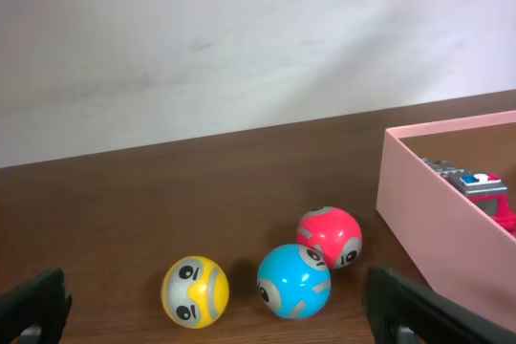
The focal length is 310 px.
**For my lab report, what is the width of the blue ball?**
5.6 cm

